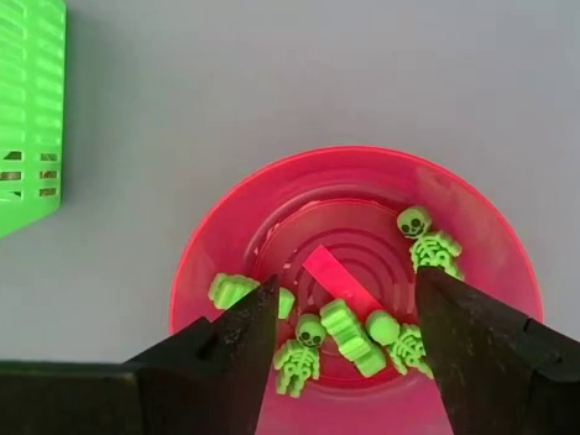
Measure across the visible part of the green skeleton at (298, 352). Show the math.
Actual span ~ 3.5 cm
Edges: (292, 395), (305, 314)
Apparent span = sqrt((305 - 292)**2 + (395 - 314)**2) = 82 px
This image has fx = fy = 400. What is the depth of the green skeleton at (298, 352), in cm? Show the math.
Distance = focal length * actual span / apparent span = 400 * 3.5 / 82 = 17.1 cm
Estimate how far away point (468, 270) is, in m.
0.150
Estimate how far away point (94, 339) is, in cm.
18.2
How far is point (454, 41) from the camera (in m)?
0.160
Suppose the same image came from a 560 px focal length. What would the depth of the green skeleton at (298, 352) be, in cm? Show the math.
Distance = focal length * actual span / apparent span = 560 * 3.5 / 82 = 23.9 cm
